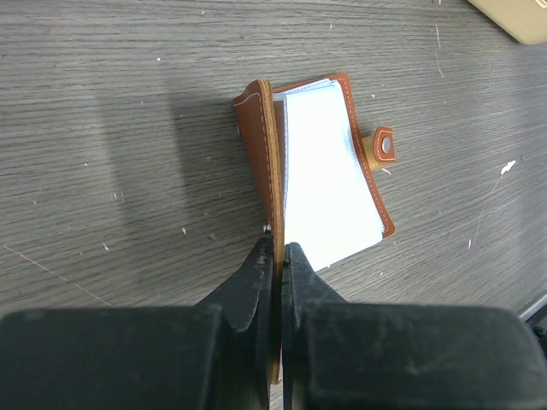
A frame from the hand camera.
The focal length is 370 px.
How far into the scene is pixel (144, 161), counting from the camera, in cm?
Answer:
16.5 centimetres
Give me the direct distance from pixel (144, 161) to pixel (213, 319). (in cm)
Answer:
14.0 centimetres
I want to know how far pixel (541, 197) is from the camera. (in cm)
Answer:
38.2 centimetres
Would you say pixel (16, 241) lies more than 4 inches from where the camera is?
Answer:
Yes
